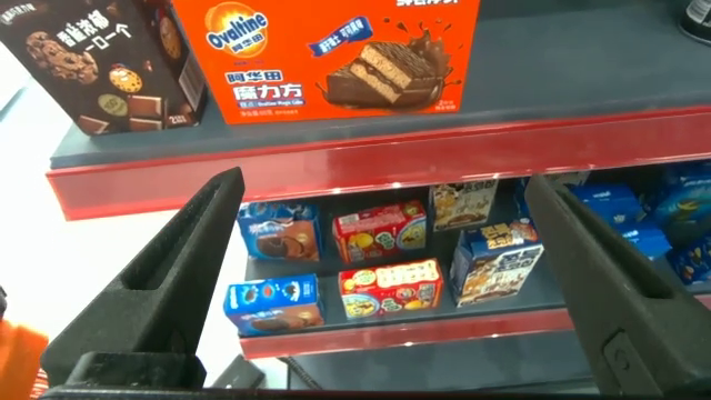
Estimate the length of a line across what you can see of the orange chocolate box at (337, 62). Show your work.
True span ≈ 16.4 cm
Edge pixels: (199, 62), (468, 62)
Span in the image = 468 - 199 = 269 px
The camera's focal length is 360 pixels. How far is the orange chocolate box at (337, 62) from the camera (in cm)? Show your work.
Depth = focal length * true span / span in the image = 360 * 16.4 / 269 = 21.9 cm
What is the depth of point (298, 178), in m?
0.252
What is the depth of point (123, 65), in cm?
22.0
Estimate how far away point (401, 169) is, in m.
0.251
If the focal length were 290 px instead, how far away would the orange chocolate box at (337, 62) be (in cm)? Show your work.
Depth = focal length * true span / span in the image = 290 * 16.4 / 269 = 17.7 cm
